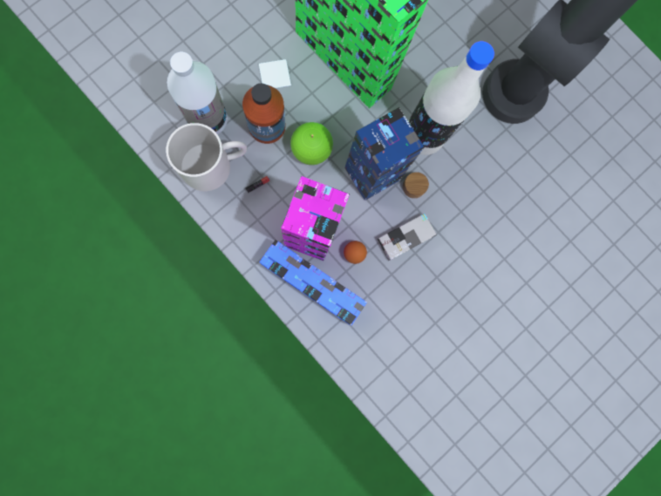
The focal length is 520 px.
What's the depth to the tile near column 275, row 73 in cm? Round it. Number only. 94
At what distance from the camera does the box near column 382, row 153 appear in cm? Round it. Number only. 74
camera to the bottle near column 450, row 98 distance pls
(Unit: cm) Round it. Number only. 73
